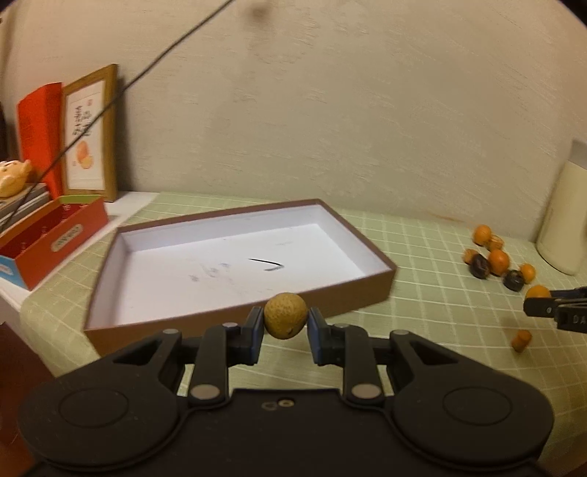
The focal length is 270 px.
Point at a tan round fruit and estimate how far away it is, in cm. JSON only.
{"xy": [286, 310], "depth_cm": 14.3}
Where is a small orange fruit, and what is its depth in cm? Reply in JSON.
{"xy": [498, 259], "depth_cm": 32.4}
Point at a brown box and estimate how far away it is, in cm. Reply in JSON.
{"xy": [190, 274], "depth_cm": 33.3}
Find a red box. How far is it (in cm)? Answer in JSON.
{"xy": [62, 230], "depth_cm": 34.1}
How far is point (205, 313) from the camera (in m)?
0.219
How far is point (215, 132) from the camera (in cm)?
52.1
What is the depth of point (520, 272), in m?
0.319
